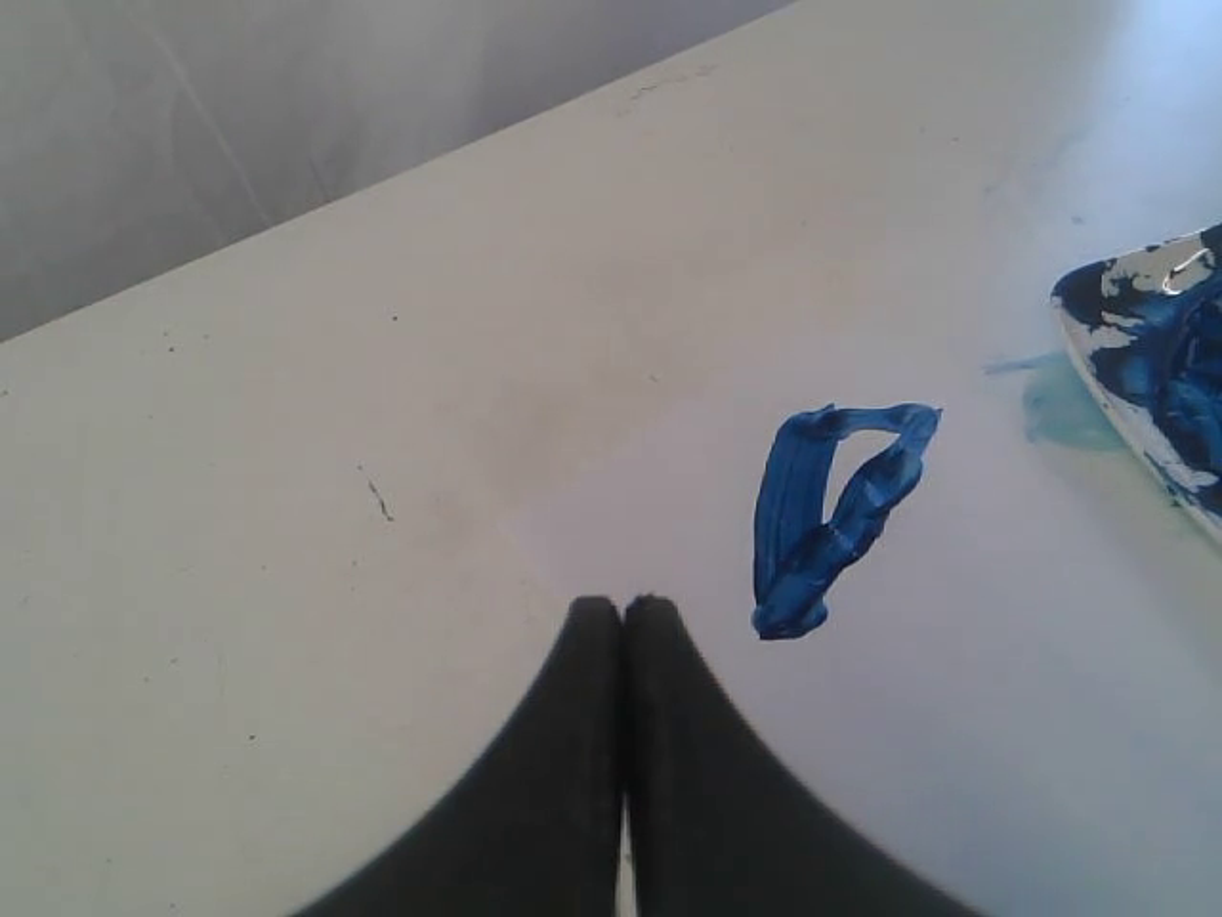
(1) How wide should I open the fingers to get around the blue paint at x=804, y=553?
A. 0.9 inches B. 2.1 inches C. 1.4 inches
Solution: B
